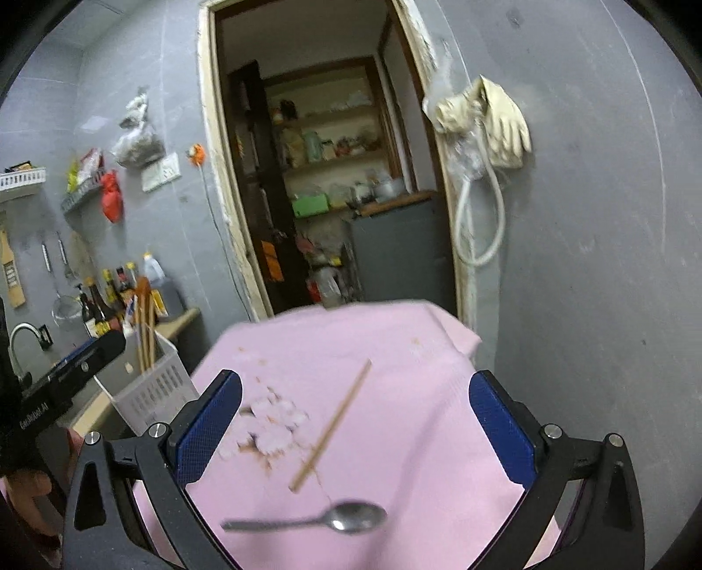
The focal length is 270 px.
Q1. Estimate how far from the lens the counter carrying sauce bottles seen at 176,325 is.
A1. 74.1 cm

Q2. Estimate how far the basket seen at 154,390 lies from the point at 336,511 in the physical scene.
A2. 24.1 cm

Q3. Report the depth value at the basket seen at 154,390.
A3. 24.0 cm

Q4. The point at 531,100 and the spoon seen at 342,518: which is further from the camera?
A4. the point at 531,100

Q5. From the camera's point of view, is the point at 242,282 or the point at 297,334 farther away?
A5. the point at 242,282

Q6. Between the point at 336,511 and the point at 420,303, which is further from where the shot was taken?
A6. the point at 420,303

